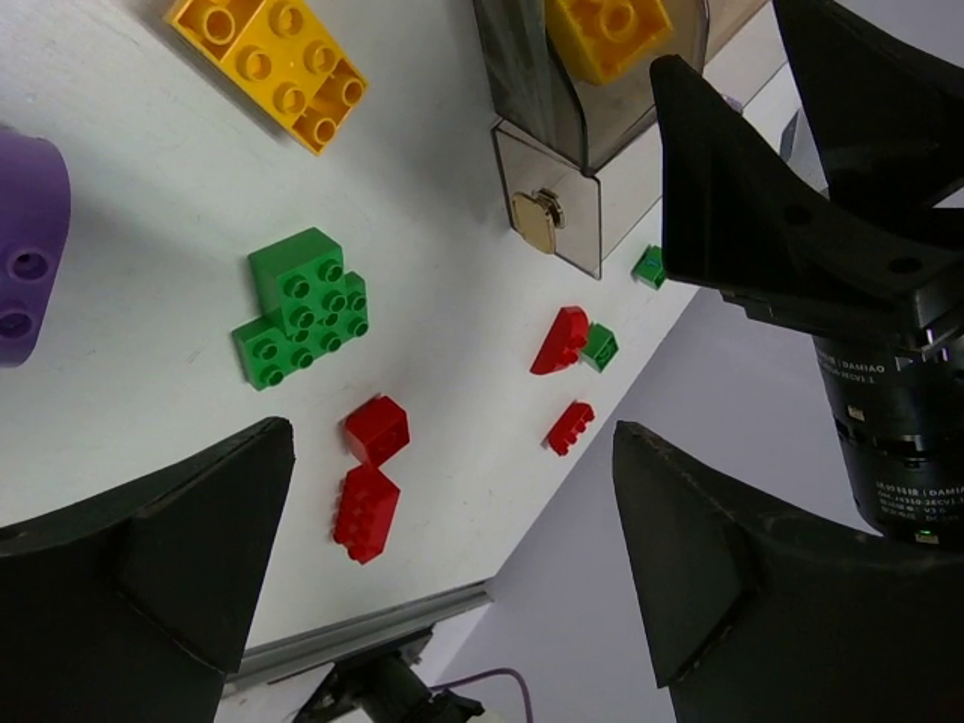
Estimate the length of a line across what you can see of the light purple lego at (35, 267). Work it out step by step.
Physical size ~ 5.0 cm
Edge pixels: (35, 139), (35, 344)
Size in pixels = 344 - 139 = 205 px
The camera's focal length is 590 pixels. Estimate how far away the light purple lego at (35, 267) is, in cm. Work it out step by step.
Distance = focal length * physical size / size in pixels = 590 * 5.0 / 205 = 14.4 cm
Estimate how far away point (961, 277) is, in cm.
14.8
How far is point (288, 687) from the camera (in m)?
0.491
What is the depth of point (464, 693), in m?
0.877
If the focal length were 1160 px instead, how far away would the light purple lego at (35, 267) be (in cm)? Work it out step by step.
Distance = focal length * physical size / size in pixels = 1160 * 5.0 / 205 = 28.3 cm
